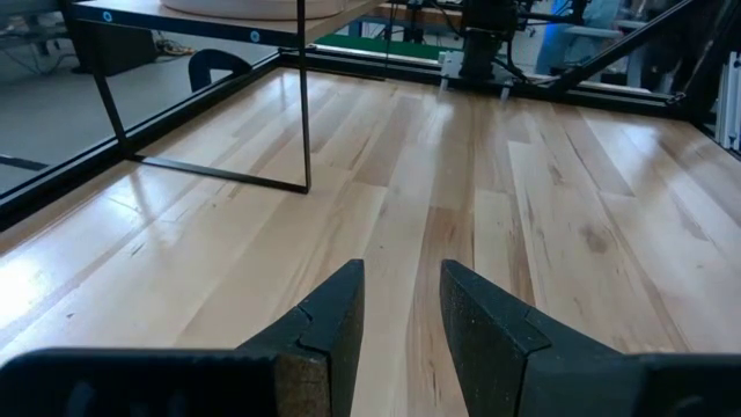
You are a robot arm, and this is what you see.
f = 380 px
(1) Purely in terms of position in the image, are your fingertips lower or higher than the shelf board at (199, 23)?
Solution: Lower.
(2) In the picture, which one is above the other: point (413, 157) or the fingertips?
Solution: Point (413, 157).
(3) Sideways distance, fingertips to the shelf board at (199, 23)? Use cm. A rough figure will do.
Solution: Left 14 centimeters.
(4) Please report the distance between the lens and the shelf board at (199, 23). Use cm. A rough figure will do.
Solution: 29 centimeters.
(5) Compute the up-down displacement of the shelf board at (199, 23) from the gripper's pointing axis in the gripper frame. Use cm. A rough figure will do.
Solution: Up 9 centimeters.
